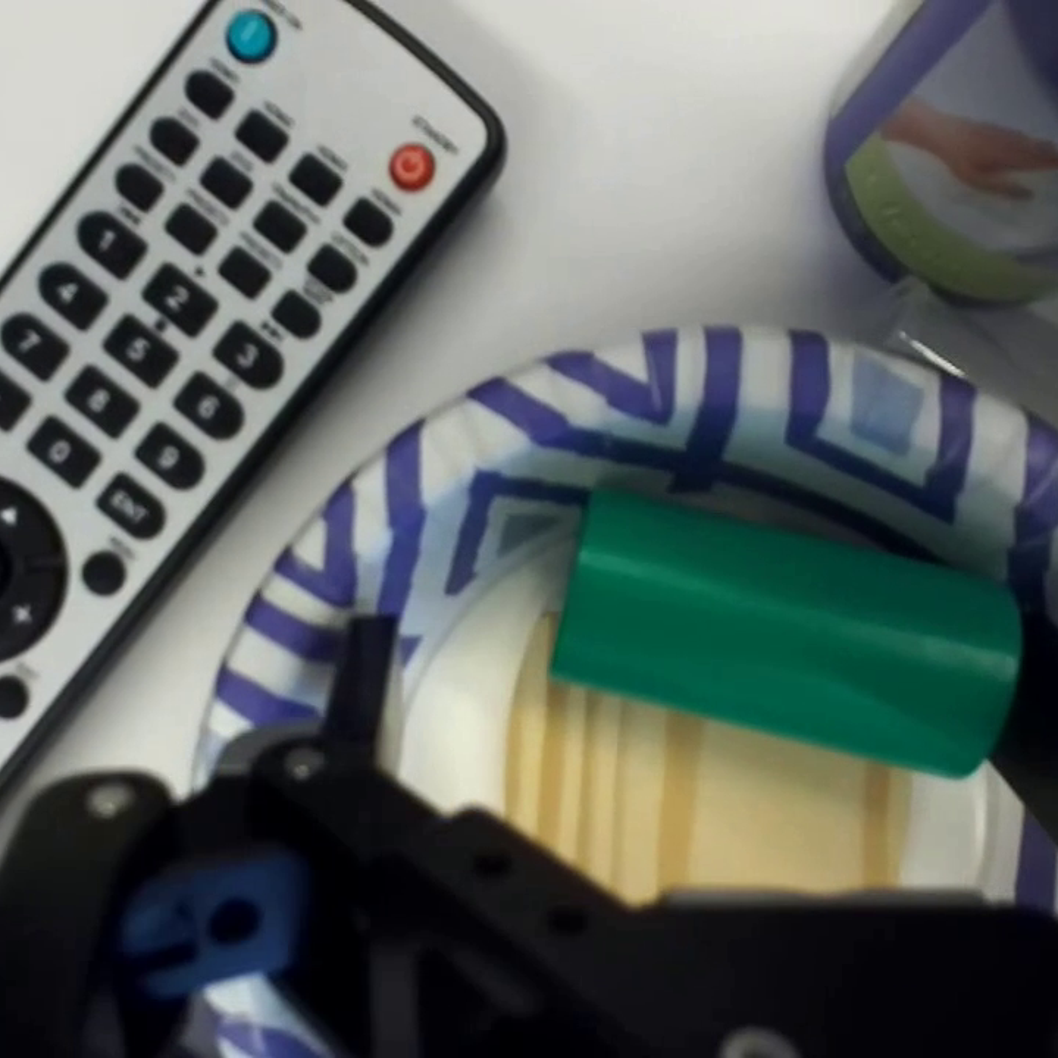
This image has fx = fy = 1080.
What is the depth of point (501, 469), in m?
0.153
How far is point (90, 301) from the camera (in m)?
0.165
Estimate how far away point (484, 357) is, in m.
0.183
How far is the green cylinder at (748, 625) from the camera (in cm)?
14.7
